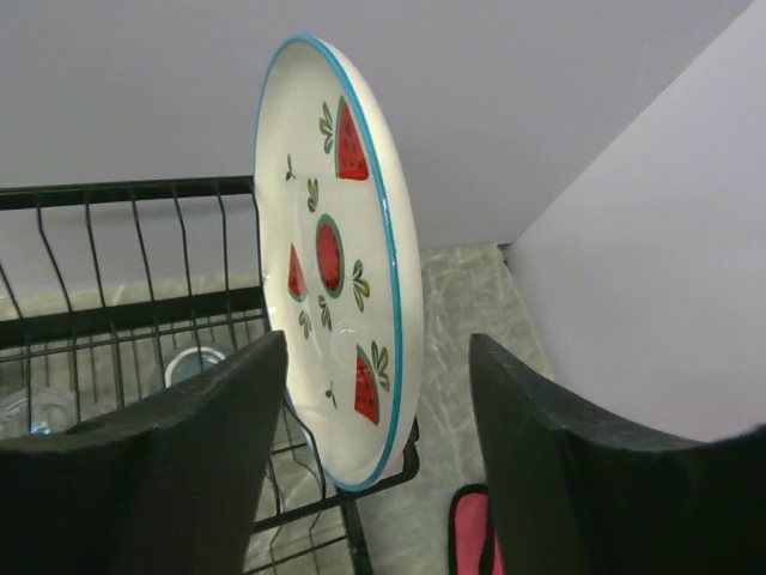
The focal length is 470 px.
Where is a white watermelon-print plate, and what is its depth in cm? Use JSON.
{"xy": [342, 264], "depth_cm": 21.5}
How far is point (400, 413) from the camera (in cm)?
14.9
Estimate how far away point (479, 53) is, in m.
0.356
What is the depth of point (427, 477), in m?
0.497
